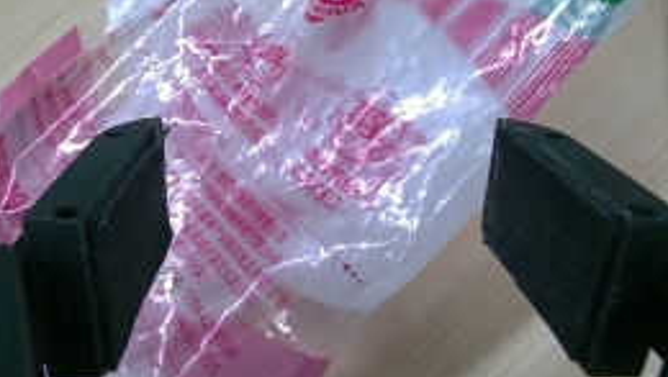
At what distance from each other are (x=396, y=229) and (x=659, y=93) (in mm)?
100

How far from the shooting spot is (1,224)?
14.2 centimetres

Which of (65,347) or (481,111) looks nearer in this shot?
(65,347)

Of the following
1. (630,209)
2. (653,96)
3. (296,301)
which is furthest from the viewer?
(653,96)

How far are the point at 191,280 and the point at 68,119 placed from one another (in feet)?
0.21

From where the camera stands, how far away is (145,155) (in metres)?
0.08

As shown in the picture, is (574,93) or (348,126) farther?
(574,93)

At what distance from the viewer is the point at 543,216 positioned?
0.08 m

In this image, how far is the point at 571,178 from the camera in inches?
3.03

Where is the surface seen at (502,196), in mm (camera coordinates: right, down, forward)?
(27, 1, 92)

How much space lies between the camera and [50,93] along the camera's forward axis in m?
0.16

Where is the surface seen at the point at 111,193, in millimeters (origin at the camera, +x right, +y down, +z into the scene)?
(-30, 1, 73)

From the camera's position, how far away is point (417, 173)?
0.13m

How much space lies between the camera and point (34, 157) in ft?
0.50

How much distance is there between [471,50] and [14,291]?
114mm

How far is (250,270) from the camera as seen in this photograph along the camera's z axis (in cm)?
12.8

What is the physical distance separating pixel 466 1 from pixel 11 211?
132 mm

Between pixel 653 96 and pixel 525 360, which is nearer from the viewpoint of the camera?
pixel 525 360

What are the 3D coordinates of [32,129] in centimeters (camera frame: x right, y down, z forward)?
(-8.8, -1.7, 15.6)

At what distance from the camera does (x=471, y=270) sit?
152mm

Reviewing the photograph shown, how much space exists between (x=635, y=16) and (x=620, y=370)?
0.15 m

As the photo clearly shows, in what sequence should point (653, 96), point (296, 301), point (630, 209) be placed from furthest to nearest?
1. point (653, 96)
2. point (296, 301)
3. point (630, 209)
